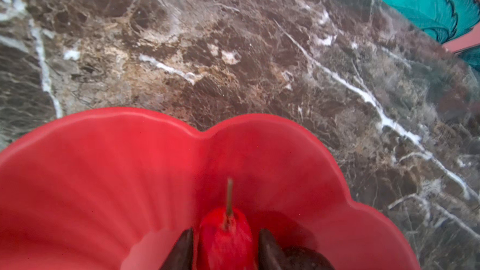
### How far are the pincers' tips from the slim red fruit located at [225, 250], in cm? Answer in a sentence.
From the end effector fingertips to the slim red fruit located at [225, 250] it is 1.6 cm.

